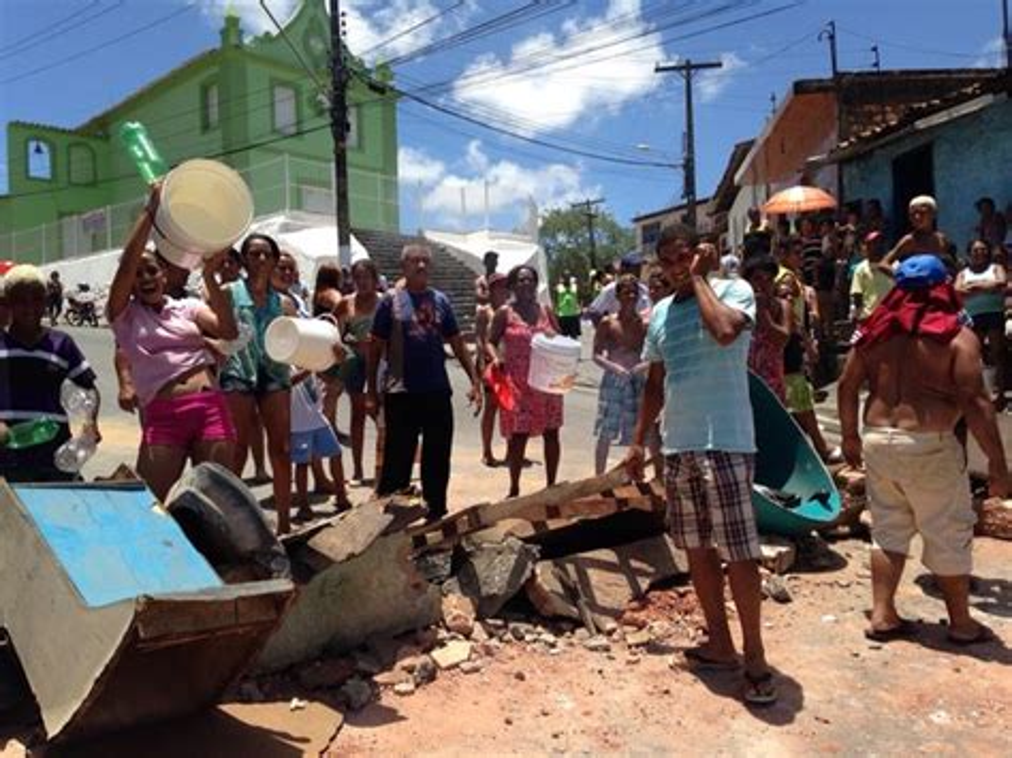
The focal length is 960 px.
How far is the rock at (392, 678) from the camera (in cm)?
386.0
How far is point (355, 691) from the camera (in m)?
3.680
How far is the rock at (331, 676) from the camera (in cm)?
381.2
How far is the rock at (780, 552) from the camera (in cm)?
525.8
